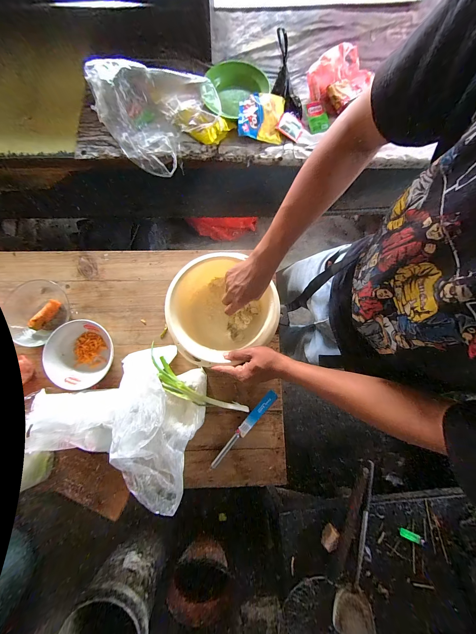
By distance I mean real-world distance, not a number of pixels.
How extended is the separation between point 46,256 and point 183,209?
686 millimetres

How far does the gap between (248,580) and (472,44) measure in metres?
1.66

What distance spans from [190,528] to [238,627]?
16.38 inches

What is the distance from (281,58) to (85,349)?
1114 mm

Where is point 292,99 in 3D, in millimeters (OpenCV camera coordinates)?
(172, -692, 723)

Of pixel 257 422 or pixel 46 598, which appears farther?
pixel 46 598

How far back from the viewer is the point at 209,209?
1.18 metres

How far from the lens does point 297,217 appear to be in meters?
0.40

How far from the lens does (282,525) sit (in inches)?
40.45

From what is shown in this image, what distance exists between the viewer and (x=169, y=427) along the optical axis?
19.44 inches

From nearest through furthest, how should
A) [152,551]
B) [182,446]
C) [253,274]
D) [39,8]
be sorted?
[253,274] < [182,446] < [39,8] < [152,551]

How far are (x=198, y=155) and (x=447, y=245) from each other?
727 mm

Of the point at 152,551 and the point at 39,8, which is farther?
the point at 152,551

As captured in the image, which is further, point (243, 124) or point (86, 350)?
point (243, 124)

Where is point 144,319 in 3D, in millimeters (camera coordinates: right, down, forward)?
(-248, 7, 603)

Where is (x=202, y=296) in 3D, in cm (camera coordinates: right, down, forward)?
(-9.2, -5.4, 58.7)

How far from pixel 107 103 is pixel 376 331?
880 millimetres

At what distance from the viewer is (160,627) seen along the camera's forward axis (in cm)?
99.5

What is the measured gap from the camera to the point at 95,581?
0.92 m

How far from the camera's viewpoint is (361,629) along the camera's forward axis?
643mm

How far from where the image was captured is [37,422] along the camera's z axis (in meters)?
0.43

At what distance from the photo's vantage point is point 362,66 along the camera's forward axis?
29.72 inches

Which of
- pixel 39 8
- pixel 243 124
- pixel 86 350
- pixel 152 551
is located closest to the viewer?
pixel 86 350
